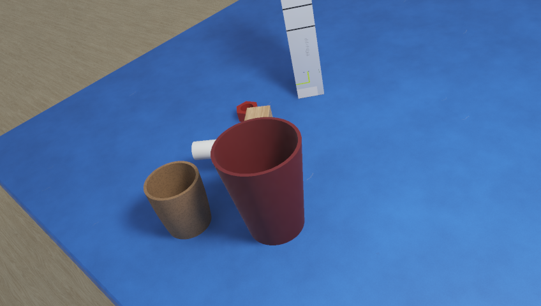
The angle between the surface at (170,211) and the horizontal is 88°.
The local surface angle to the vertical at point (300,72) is 0°.
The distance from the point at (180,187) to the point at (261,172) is 0.139 m.
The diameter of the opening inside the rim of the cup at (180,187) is 0.046 m.
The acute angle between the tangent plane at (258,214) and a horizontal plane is 83°.
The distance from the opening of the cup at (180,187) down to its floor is 0.054 m.
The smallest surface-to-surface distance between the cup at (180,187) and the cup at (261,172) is 0.029 m.
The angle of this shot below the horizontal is 39°.
